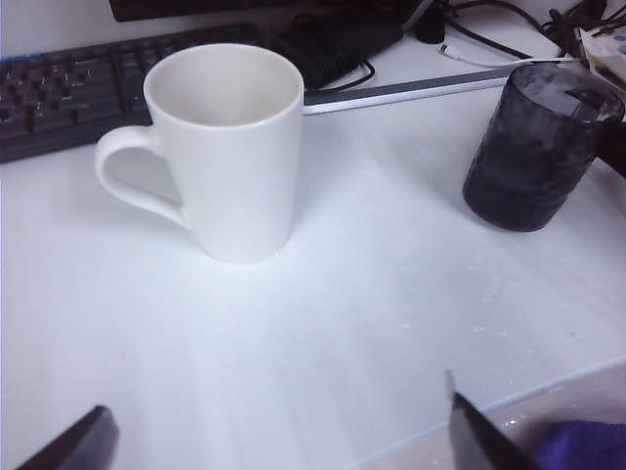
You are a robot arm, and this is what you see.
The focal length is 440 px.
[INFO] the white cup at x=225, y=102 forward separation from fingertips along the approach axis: 231mm
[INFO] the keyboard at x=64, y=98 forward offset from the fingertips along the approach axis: 329mm
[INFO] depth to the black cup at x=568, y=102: 306mm
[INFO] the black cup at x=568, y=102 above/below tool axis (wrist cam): 11mm up
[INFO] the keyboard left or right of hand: left
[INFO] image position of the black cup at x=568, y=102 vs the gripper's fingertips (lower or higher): higher
